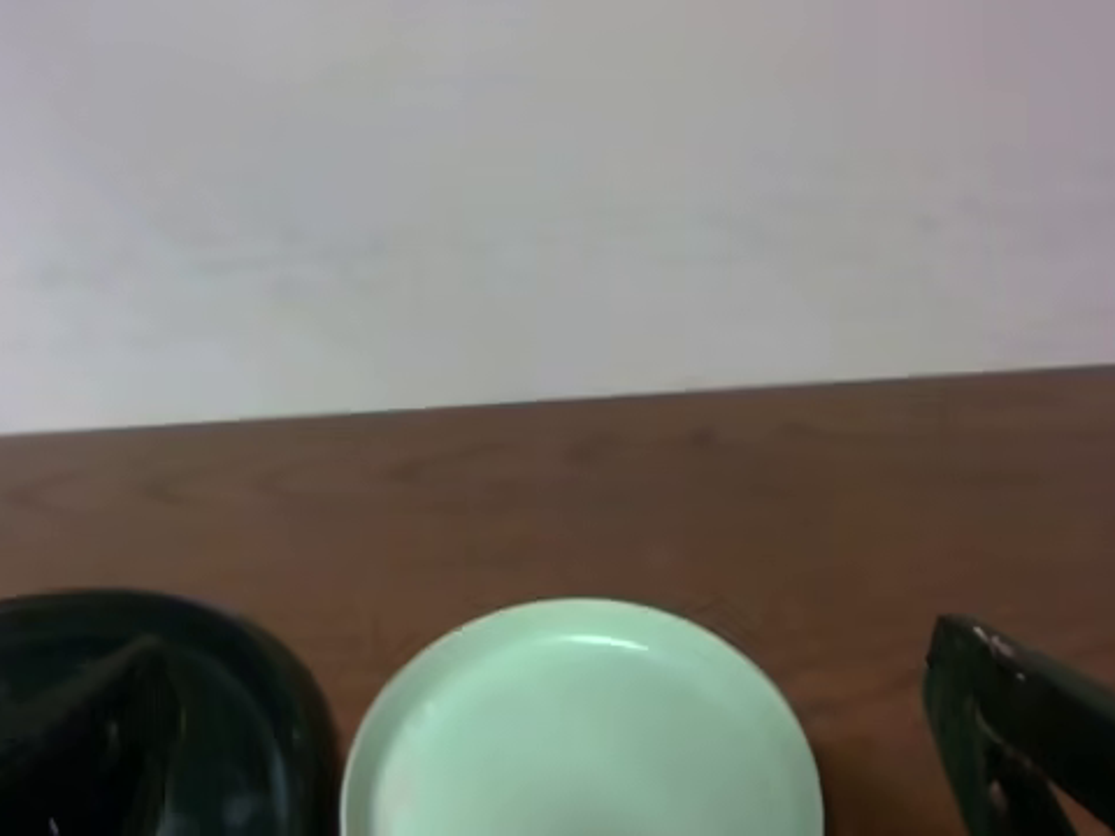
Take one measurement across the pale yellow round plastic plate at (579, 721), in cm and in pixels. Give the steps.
Real size ≈ 18.0 cm
Edge pixels: (368, 717), (793, 717)
Size in the image = 793 − 368 = 425 px
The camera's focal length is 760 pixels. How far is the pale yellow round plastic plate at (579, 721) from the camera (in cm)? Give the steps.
Distance from the camera = focal length × real size ÷ size in the image = 760 × 18.0 ÷ 425 = 32.2 cm
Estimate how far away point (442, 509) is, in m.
0.51
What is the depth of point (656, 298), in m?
0.60
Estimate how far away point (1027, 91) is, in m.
0.52
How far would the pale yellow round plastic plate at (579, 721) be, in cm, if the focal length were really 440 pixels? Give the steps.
Distance from the camera = focal length × real size ÷ size in the image = 440 × 18.0 ÷ 425 = 18.6 cm
